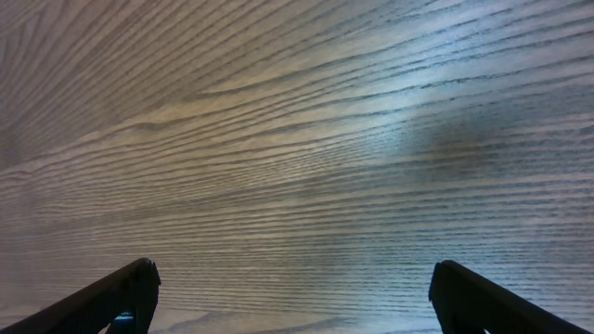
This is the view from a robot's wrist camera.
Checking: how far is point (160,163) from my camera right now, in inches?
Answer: It's about 9.3 inches away.
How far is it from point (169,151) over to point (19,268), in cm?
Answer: Around 29.4 centimeters, point to point.
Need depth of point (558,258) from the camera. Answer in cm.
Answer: It's roughly 14.0 centimeters from the lens.
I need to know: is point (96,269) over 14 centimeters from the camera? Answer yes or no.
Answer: yes
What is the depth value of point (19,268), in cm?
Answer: The depth is 35.5 centimeters.
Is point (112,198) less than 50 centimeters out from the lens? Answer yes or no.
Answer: yes
